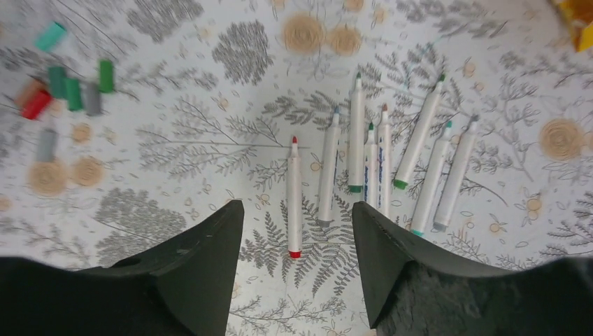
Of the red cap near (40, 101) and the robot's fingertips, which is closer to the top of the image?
the red cap near (40, 101)
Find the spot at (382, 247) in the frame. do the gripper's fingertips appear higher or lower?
higher
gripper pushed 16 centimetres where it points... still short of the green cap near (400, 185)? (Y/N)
N
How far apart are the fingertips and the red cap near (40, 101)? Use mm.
about 304 millimetres
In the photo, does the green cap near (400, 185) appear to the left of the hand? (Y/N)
N
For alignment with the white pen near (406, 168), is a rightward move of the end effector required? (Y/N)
Y
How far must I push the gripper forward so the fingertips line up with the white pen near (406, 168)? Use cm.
about 9.7 centimetres
